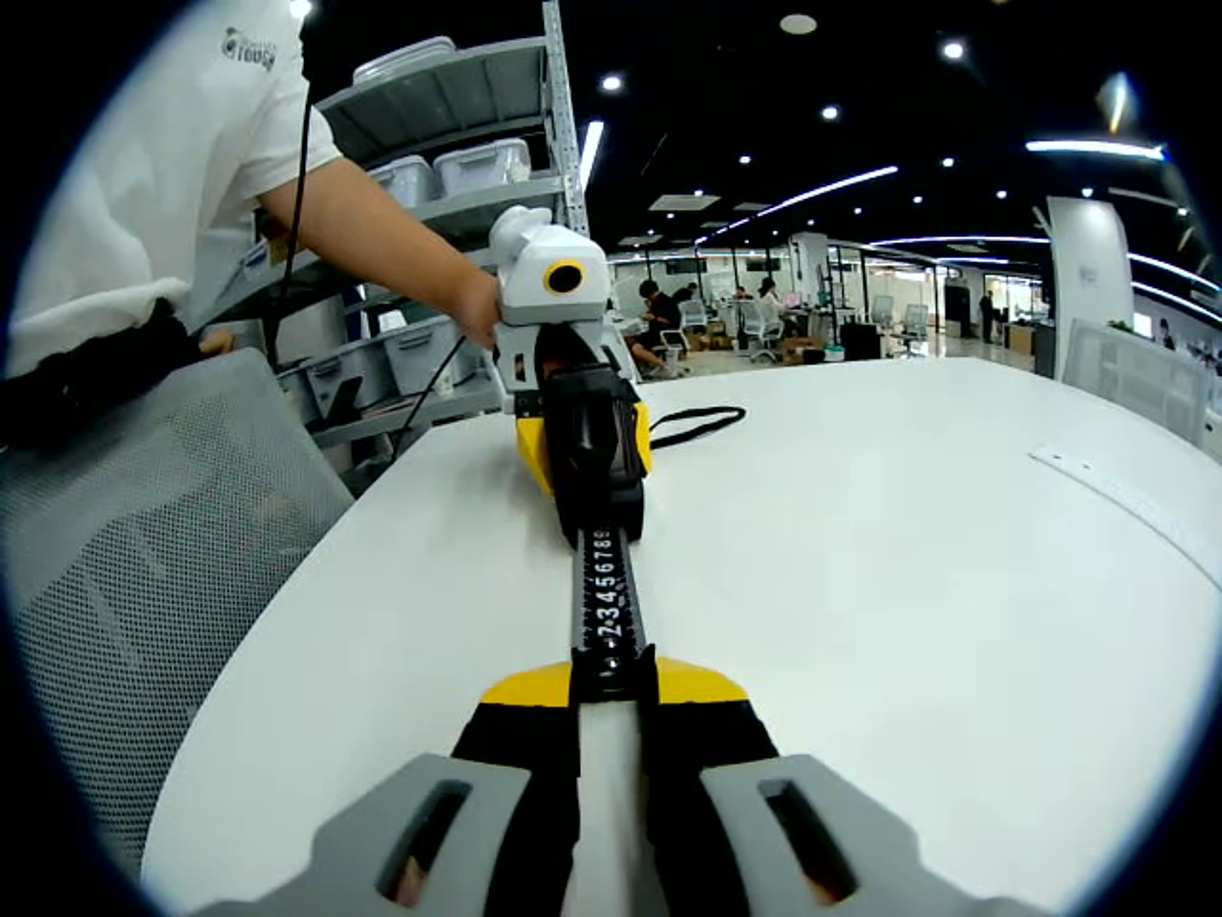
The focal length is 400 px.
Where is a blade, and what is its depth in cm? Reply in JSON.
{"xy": [608, 631], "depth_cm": 12.8}
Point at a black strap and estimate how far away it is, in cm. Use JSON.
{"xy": [736, 415], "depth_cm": 37.3}
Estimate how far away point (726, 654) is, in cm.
12.5
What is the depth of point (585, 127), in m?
2.373
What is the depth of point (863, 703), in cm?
9.2
